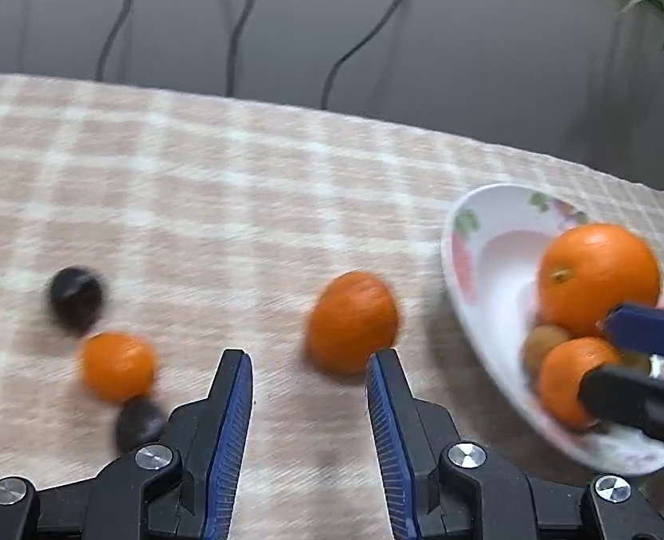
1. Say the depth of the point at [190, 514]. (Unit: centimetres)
around 7.1cm
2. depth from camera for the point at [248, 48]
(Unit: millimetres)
around 448mm
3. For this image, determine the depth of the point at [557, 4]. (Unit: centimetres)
around 45.3cm
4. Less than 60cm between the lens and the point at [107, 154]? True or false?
true
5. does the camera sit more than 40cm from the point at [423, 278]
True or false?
false
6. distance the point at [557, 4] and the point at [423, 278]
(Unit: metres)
around 0.420m
